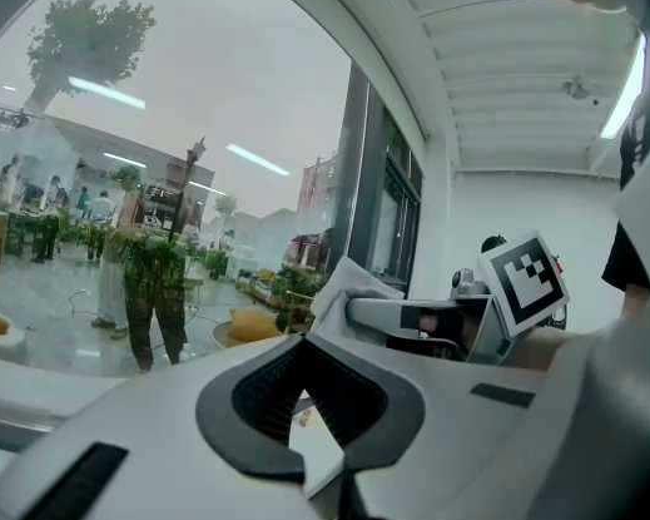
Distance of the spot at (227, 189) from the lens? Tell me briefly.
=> Looks like 680 mm.
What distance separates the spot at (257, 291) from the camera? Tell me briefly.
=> 808 mm, roughly.
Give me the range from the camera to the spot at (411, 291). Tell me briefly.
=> Somewhere near 1613 mm.
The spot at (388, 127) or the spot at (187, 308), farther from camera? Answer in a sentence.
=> The spot at (388, 127), it's more distant.
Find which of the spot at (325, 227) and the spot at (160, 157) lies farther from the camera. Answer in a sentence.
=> The spot at (325, 227) is deeper.
